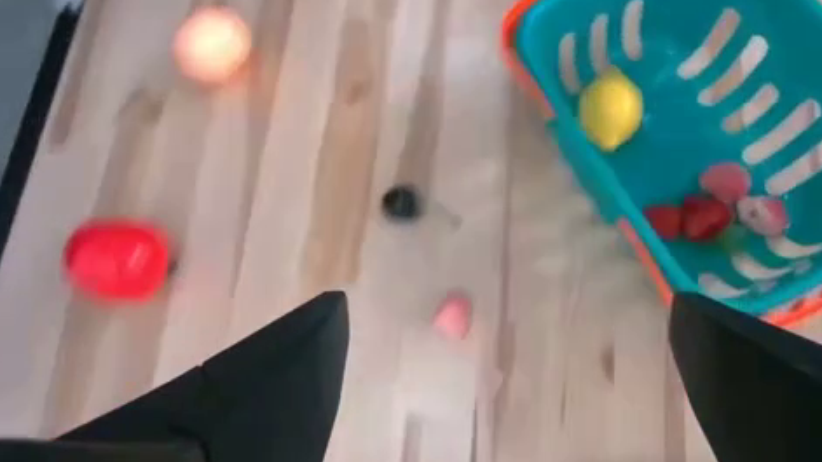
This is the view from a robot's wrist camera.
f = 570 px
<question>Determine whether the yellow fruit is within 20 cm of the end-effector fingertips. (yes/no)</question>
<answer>no</answer>
